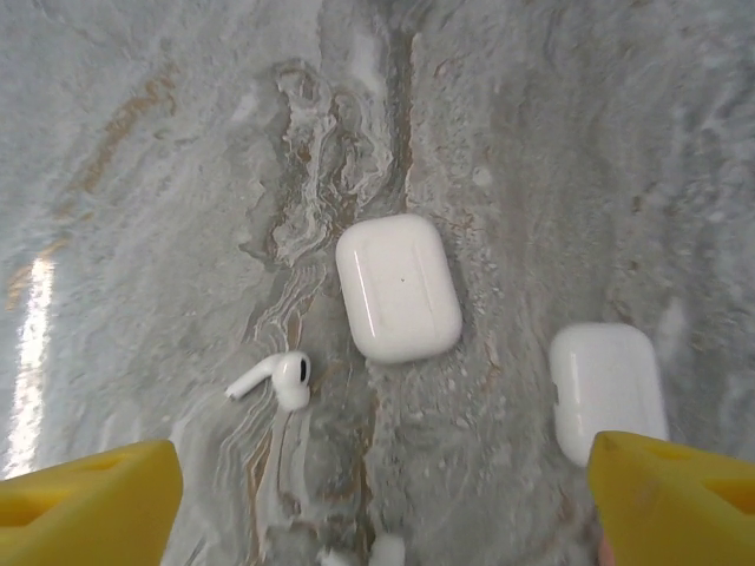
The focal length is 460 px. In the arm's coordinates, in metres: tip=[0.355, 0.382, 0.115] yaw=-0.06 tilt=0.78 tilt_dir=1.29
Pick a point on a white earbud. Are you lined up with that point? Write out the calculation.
White earbud: at (289, 368)
Where the gripper would land if it went straight down: (335, 442)
Error right in the image ≈ -0.019 m
Error up in the image ≈ 0.027 m
Image right, in the arm's axes = (cos(yaw), sin(yaw)) = (cos(-0.06), sin(-0.06)) = (0.998, -0.060)
Image up, in the arm's axes = (-sin(yaw), cos(yaw)) = (0.060, 0.998)
Move = error right × image right + error up × image up = -0.019 × (0.998, -0.060) + 0.027 × (0.060, 0.998) = (-0.017, 0.028) m
Target = tip + move = (0.355, 0.382) + (-0.017, 0.028) = (0.338, 0.410) m
Length of the move = √((-0.017)² + 0.028²) = 0.033 m
Lined up (within 0.02 m)? 0.033 ≥ 0.02, so no
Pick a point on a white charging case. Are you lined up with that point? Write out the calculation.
White charging case: at (396, 285)
Where the gripper would land if it went straight down: (335, 442)
Error right in the image ≈ 0.021 m
Error up in the image ≈ 0.058 m
Image right, in the arm's axes = (cos(yaw), sin(yaw)) = (cos(-0.06), sin(-0.06)) = (0.998, -0.060)
Image up, in the arm's axes = (-sin(yaw), cos(yaw)) = (0.060, 0.998)
Move = error right × image right + error up × image up = 0.021 × (0.998, -0.060) + 0.058 × (0.060, 0.998) = (0.024, 0.057) m
Target = tip + move = (0.355, 0.382) + (0.024, 0.057) = (0.379, 0.439) m
Length of the move = √(0.024² + 0.057²) = 0.062 m
Lined up (within 0.02 m)? 0.062 ≥ 0.02, so no
